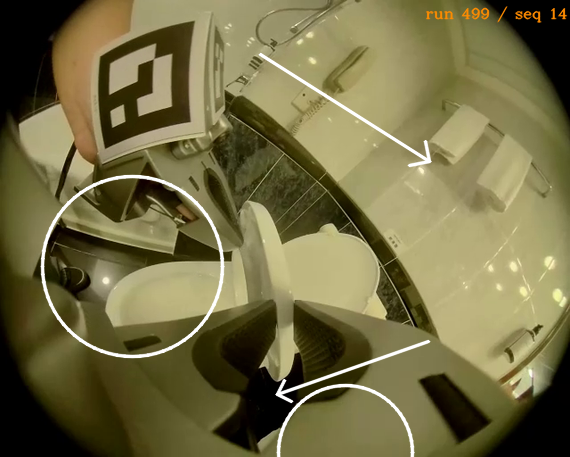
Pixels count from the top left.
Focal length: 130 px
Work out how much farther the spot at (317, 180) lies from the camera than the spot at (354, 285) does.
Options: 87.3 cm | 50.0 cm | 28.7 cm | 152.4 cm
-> 28.7 cm
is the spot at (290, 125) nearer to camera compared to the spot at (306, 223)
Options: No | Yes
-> Yes
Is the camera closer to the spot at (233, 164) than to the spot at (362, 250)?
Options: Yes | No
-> No
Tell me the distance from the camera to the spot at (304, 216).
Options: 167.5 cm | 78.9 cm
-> 78.9 cm
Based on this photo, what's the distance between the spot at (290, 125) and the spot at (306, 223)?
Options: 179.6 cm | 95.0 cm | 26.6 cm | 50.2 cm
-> 50.2 cm
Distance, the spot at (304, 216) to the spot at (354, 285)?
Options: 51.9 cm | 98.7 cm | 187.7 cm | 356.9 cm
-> 51.9 cm
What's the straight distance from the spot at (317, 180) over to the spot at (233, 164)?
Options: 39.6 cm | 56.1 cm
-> 39.6 cm
